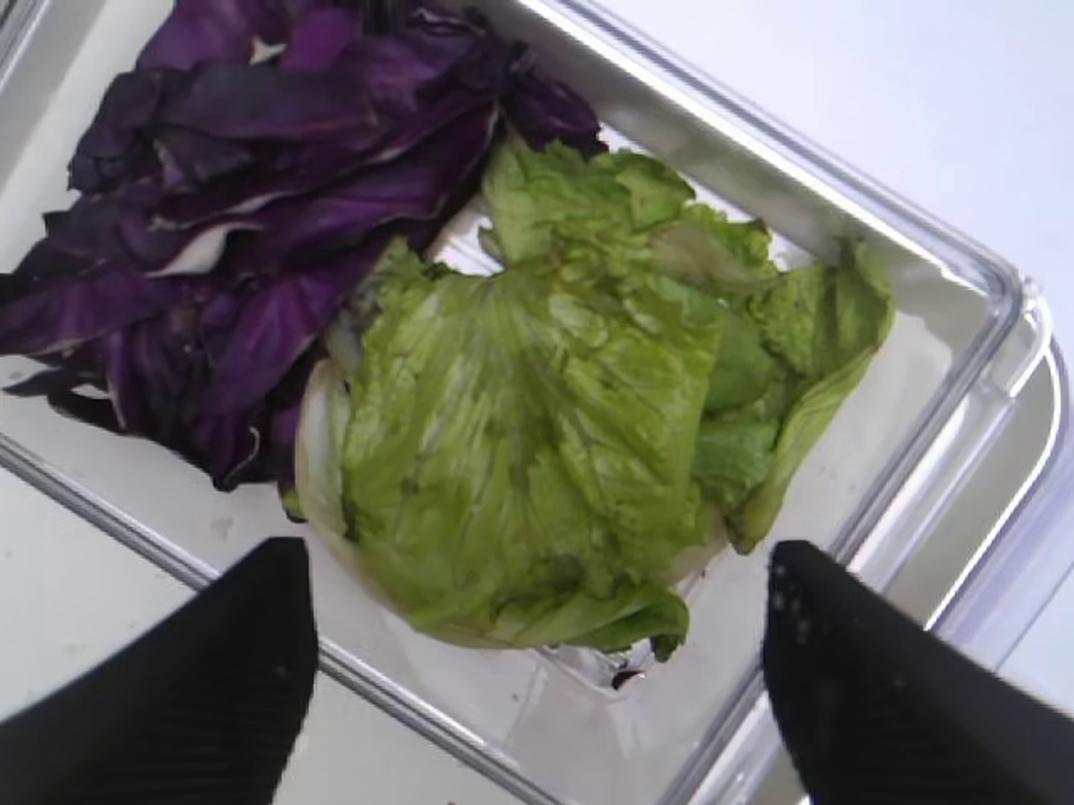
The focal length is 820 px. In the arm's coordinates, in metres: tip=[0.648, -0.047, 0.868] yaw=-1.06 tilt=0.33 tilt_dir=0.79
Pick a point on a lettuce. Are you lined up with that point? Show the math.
Lettuce: at (554, 436)
Going straight down, the gripper lands at: (563, 508)
Gap right in the picture: about -0.001 m
Gap up in the picture: about 0.016 m
Picture right, in the arm's axes = (cos(yaw), sin(yaw)) = (cos(-1.06), sin(-1.06)) = (0.489, -0.872)
Picture up, in the arm's axes = (-sin(yaw), cos(yaw)) = (0.872, 0.489)
Move = gap right * picture right + gap up * picture up = -0.001 * (0.489, -0.872) + 0.016 * (0.872, 0.489) = (0.013, 0.009) m
Target = tip + move = (0.648, -0.047) + (0.013, 0.009) = (0.661, -0.038) m
Distance to move = sqrt(0.013^2 + 0.009^2) = 0.016 m
Lined up (within 0.02 m)? 0.016 < 0.02, so yes
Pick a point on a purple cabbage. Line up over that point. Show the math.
Purple cabbage: at (254, 200)
Going straight down, the gripper lands at: (563, 508)
Gap right in the picture: about -0.067 m
Gap up in the picture: about 0.066 m
Picture right, in the arm's axes = (cos(yaw), sin(yaw)) = (cos(-1.06), sin(-1.06)) = (0.489, -0.872)
Picture up, in the arm's axes = (-sin(yaw), cos(yaw)) = (0.872, 0.489)
Move = gap right * picture right + gap up * picture up = -0.067 * (0.489, -0.872) + 0.066 * (0.872, 0.489) = (0.025, 0.091) m
Target = tip + move = (0.648, -0.047) + (0.025, 0.091) = (0.673, 0.044) m
Distance to move = sqrt(0.025^2 + 0.091^2) = 0.094 m
Lined up already (within 0.02 m)? 0.094 >= 0.02, so no
